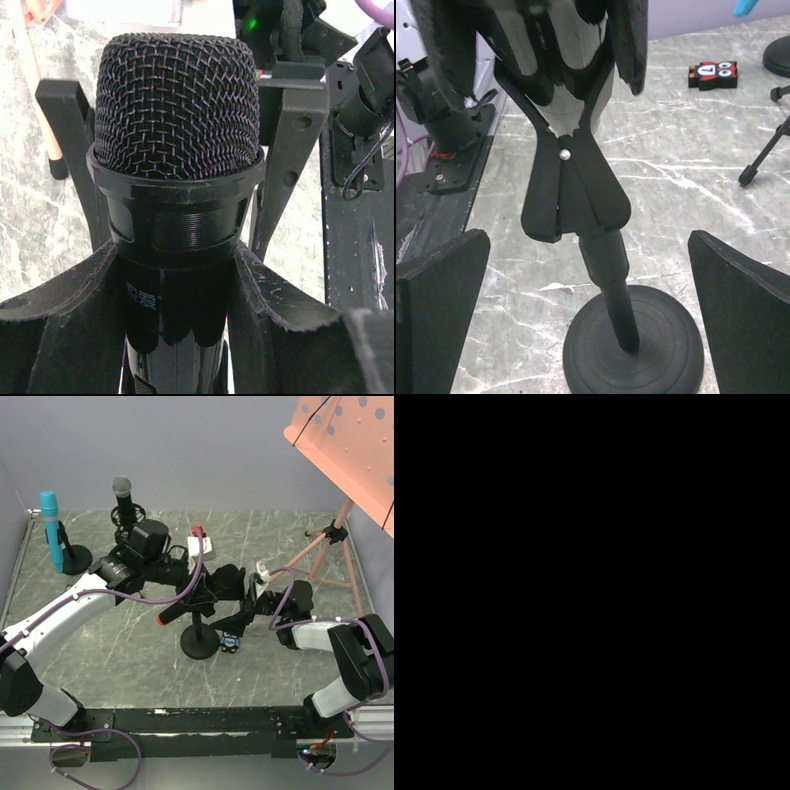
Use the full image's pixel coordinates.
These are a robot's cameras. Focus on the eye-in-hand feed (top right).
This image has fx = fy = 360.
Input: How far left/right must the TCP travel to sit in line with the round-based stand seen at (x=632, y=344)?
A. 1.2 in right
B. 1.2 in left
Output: A.
